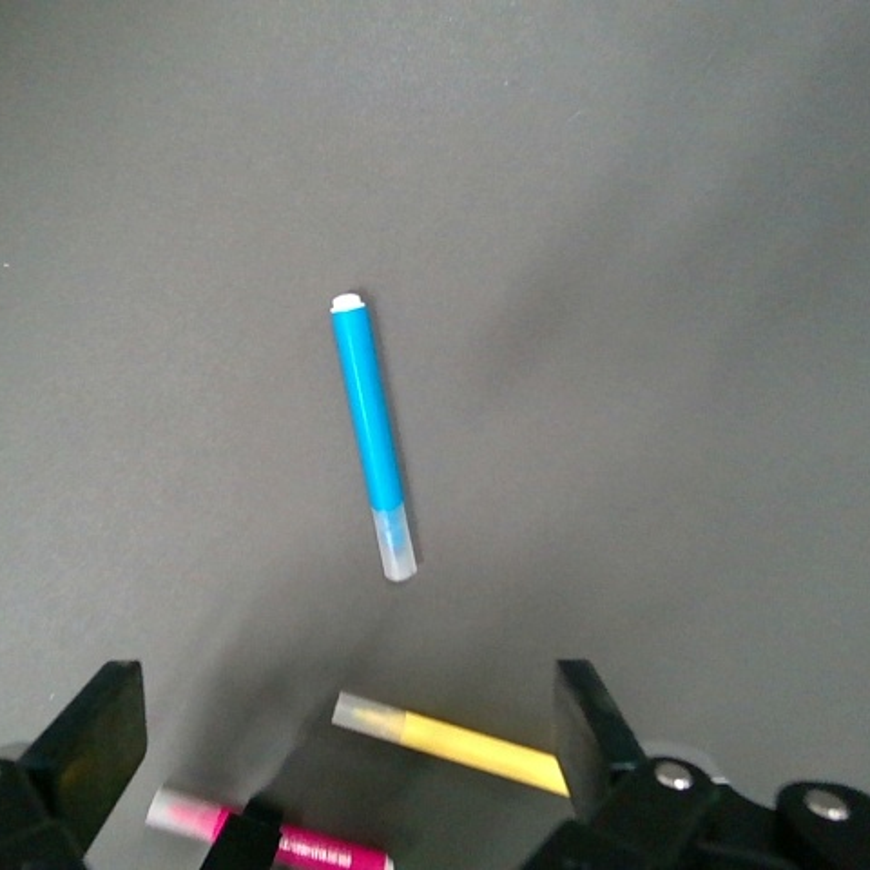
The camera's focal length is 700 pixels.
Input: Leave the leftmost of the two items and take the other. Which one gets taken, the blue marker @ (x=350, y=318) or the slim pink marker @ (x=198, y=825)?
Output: the blue marker
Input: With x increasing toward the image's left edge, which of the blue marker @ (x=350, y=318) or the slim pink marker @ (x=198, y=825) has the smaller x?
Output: the blue marker
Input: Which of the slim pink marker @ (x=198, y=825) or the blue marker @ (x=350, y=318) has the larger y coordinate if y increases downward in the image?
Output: the slim pink marker
